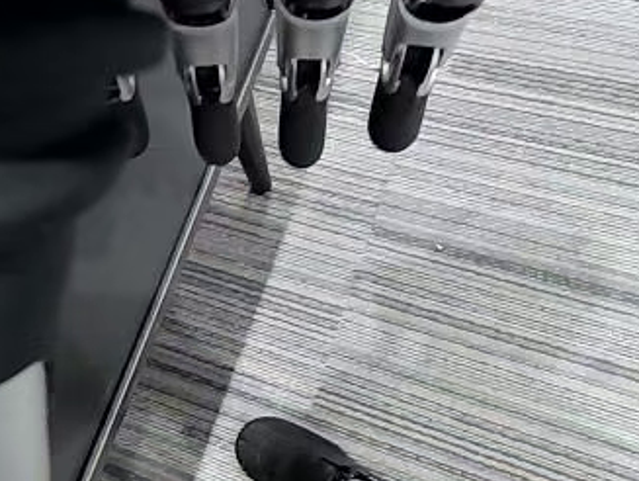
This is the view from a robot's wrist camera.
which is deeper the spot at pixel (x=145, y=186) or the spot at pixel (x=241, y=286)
spot at pixel (x=241, y=286)
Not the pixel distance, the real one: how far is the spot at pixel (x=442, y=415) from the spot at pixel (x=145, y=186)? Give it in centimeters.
36.0
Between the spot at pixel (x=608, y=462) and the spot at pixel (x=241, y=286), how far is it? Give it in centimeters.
36.8
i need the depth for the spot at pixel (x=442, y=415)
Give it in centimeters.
57.1
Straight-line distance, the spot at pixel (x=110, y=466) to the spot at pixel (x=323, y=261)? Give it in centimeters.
29.8
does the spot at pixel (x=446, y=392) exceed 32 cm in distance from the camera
yes
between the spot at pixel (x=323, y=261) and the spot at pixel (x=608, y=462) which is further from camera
spot at pixel (x=323, y=261)
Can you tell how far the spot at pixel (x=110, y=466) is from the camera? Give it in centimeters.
57.6
